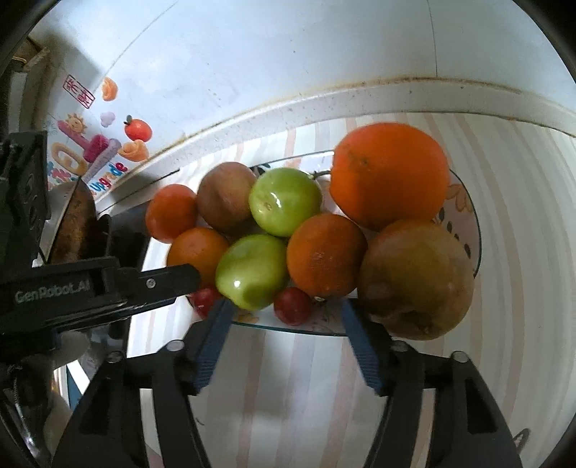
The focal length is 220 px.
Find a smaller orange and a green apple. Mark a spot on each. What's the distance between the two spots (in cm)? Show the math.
Smaller orange: pixel (327, 247), depth ≈ 12.2 cm
Green apple: pixel (284, 197), depth ≈ 14.9 cm
Difference across the image ≈ 4.1 cm
Depth difference = 14.9 − 12.2 = 2.7 cm
Distance = √(difference across the image² + depth difference²) = √(4.1² + 2.7²) = 4.9 cm
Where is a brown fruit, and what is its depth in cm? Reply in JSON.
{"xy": [417, 278], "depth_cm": 8.1}
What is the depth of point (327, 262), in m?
0.122
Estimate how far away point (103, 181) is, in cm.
41.2
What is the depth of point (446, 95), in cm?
16.5
